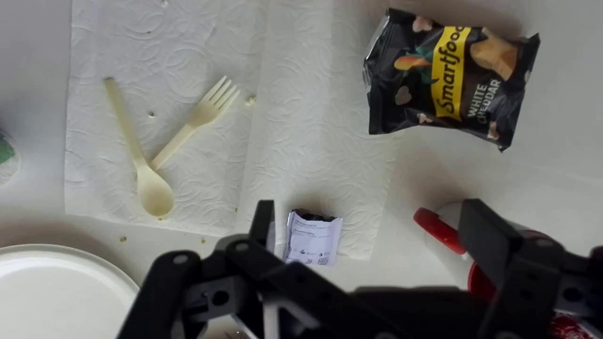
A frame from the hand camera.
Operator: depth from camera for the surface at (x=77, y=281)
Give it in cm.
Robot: roughly 37.5 centimetres
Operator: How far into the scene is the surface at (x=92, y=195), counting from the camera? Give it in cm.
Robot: roughly 36.6 centimetres
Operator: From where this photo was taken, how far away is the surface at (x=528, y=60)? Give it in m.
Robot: roughly 0.320 metres
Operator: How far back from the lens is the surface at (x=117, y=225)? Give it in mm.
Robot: roughly 375 millimetres
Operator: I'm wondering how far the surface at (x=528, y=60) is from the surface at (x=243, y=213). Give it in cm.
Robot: roughly 31.7 centimetres
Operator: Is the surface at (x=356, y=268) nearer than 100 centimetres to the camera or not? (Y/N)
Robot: Y
